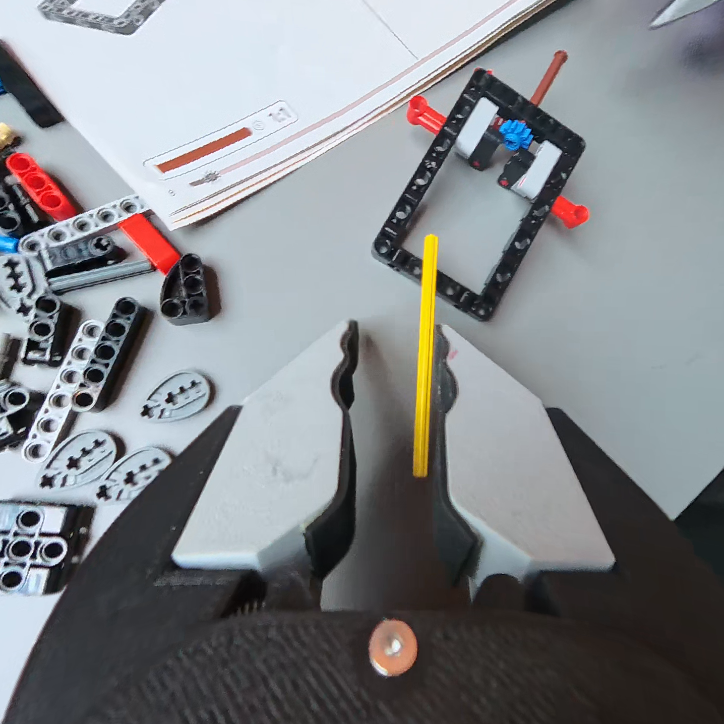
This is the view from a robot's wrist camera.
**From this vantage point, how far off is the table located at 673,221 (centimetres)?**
The camera is 19.8 cm from the table located at 673,221.

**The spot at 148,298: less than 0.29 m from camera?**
Yes

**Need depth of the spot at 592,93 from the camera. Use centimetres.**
20.6 cm, roughly.

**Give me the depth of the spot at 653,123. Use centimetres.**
Depth: 20.9 cm.

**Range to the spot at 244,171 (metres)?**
Depth: 0.164 m.

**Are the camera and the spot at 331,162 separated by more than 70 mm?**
Yes

